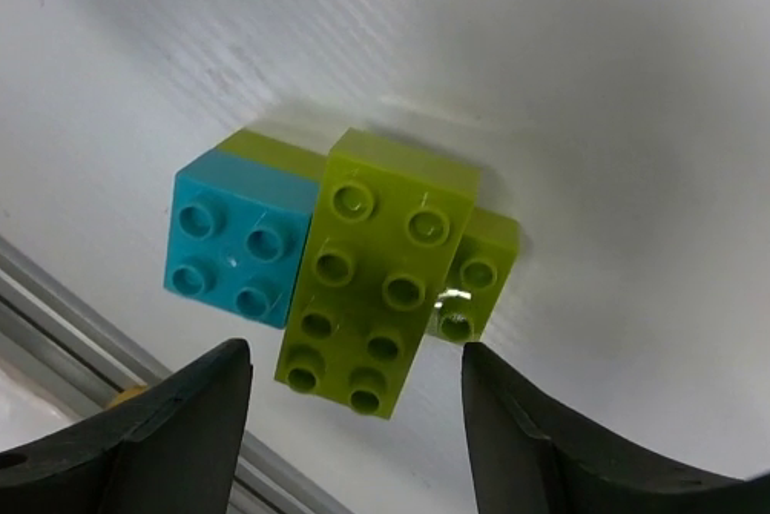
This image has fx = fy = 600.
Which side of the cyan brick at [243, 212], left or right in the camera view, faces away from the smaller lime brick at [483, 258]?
left

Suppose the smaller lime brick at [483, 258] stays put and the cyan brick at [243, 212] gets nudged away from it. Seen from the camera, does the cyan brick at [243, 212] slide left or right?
left

